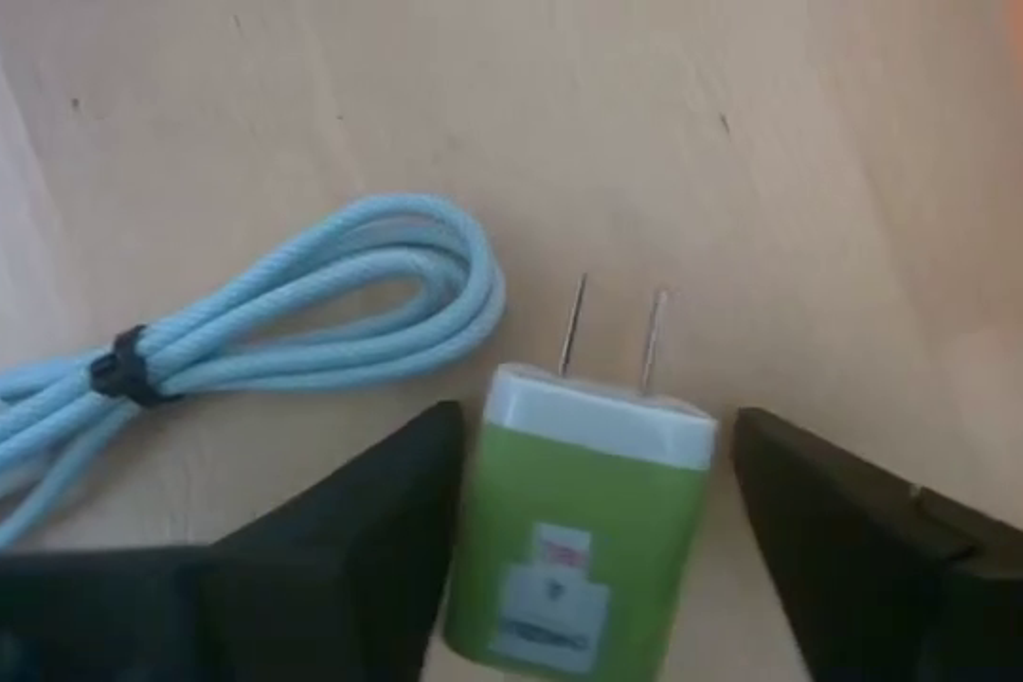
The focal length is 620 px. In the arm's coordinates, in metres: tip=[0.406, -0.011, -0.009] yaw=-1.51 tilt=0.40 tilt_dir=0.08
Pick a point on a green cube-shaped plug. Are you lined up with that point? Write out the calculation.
Green cube-shaped plug: pixel (578, 512)
Where the gripper would land: (619, 444)
Offset right in the image ≈ -0.007 m
Offset up in the image ≈ -0.007 m
Image right, in the arm's axes = (cos(yaw), sin(yaw)) = (cos(-1.51), sin(-1.51)) = (0.061, -0.998)
Image up, in the arm's axes = (-sin(yaw), cos(yaw)) = (0.998, 0.061)
Move = offset right × image right + offset up × image up = -0.007 × (0.061, -0.998) + (-0.007) × (0.998, 0.061) = (-0.007, 0.007) m
Target = tip + move = (0.406, -0.011) + (-0.007, 0.007) = (0.399, -0.004) m
Distance to move = √((-0.007)² + 0.007²) = 0.010 m
Lined up (within 0.02 m)? 0.010 < 0.02, so yes
